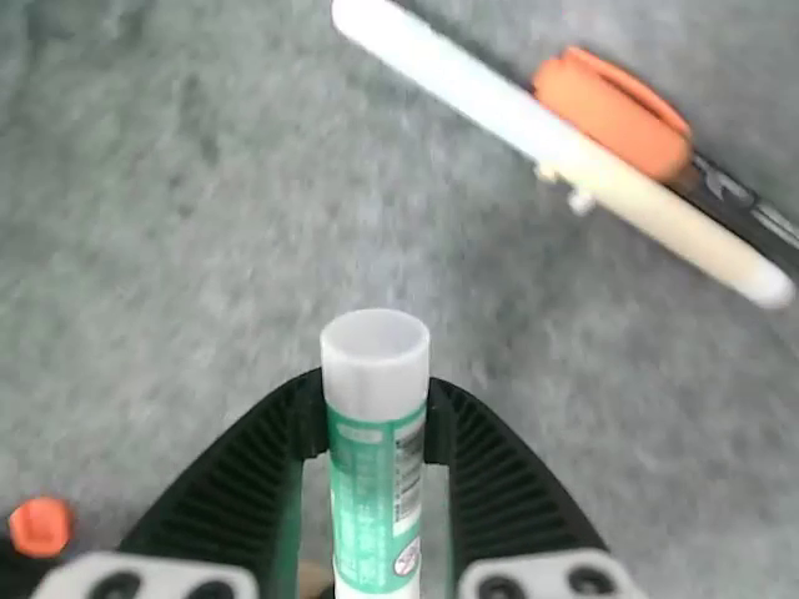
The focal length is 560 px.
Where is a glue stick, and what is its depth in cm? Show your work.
Pixel: (372, 558)
Edges: (331, 454), (422, 454)
Size in pixels = 422 - 331 = 91 px
Actual size ≈ 1.9 cm
Depth = focal length · actual size / size in pixels = 560 · 1.9 / 91 = 11.7 cm
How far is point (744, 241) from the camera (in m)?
0.156
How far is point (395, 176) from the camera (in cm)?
15.3
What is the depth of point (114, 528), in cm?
20.1
